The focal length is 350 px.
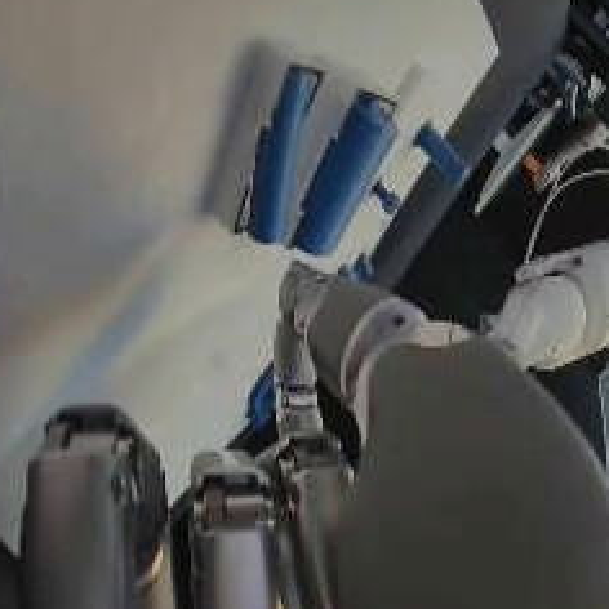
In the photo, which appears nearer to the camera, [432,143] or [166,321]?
[166,321]

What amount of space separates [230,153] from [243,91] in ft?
0.065

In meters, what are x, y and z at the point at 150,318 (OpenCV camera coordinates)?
(-0.065, 0.002, 0.143)

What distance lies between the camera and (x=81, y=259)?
0.318ft

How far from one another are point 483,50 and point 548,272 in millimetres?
241

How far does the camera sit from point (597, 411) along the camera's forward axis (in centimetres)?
194.7

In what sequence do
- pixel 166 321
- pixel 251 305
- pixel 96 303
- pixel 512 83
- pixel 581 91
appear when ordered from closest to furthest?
pixel 96 303, pixel 166 321, pixel 251 305, pixel 512 83, pixel 581 91

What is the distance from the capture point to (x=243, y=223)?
137 mm

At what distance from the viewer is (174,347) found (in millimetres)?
169

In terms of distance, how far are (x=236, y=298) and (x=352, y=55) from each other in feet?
0.379

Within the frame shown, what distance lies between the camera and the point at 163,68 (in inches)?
3.36

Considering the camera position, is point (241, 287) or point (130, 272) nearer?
point (130, 272)

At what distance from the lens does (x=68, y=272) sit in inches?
3.72

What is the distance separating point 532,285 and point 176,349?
0.386 m

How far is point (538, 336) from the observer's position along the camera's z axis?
0.335 metres

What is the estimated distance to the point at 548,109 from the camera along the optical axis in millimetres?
1167

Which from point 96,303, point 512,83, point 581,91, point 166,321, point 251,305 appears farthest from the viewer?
point 581,91

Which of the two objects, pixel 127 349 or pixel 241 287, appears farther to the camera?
pixel 241 287

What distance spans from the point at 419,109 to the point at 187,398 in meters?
0.216

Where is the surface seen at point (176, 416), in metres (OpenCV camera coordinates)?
(-0.084, 0.054, 0.214)

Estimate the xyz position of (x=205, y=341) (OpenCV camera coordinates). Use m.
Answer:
(-0.056, 0.015, 0.194)

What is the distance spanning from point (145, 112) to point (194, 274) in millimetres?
71

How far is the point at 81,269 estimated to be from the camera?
0.324ft
